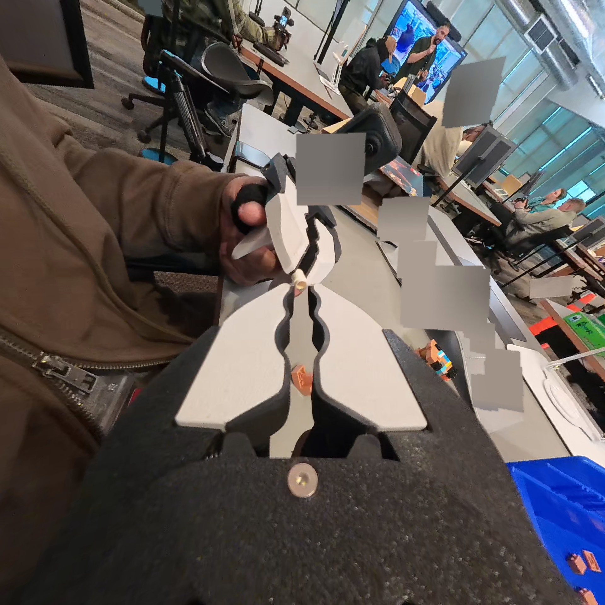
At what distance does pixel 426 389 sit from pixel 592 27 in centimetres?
681.4

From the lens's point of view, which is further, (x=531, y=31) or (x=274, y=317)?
(x=531, y=31)

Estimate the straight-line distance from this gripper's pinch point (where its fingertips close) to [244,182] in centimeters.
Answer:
13.5

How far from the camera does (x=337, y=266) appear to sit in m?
0.388

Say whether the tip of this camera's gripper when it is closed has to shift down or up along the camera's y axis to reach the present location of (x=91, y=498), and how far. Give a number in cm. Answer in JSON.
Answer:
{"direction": "down", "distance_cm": 4.7}

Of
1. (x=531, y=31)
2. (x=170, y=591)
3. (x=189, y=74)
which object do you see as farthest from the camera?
(x=531, y=31)

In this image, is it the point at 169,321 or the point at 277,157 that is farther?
the point at 169,321

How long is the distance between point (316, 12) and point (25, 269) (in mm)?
7175

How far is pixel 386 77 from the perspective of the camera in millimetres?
3305

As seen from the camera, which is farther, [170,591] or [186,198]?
[186,198]

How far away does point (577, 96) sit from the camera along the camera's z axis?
4813 mm

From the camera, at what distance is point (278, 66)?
145.2 centimetres

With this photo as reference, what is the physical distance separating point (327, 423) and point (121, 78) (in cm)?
298.7

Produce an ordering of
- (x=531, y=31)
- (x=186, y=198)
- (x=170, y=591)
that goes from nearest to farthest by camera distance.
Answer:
(x=170, y=591)
(x=186, y=198)
(x=531, y=31)

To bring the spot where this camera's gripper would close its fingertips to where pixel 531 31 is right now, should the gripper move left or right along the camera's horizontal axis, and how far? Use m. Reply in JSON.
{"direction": "right", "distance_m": 4.137}

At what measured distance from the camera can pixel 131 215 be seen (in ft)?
0.830

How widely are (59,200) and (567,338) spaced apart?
2.088 metres

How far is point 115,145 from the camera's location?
1.505m

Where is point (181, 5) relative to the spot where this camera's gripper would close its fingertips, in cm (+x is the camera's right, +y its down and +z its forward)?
(-60.2, -146.7, 111.8)

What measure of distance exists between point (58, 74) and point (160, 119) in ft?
5.193

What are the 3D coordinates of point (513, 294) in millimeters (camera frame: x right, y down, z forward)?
(3115, -114, 3743)

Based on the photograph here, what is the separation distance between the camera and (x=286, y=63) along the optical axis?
1.595 meters

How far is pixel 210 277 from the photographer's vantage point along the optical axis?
123.0 centimetres

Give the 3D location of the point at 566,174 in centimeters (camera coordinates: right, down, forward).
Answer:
(513.7, -249.0, 494.7)

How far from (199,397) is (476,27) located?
313.28 inches

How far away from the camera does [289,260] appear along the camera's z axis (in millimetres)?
142

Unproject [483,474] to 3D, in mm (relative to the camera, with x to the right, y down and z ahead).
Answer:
(39, 37, 55)
